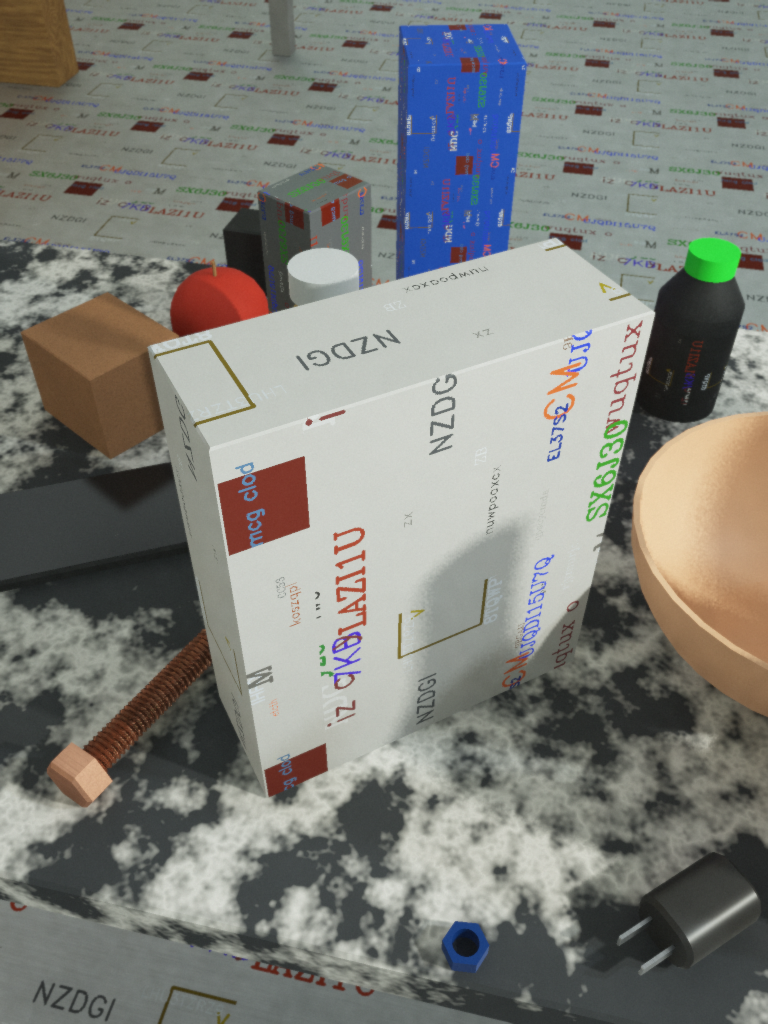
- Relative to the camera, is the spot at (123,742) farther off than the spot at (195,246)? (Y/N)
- N
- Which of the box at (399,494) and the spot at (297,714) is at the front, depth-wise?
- The box at (399,494)
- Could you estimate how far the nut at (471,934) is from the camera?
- Around 0.373 meters
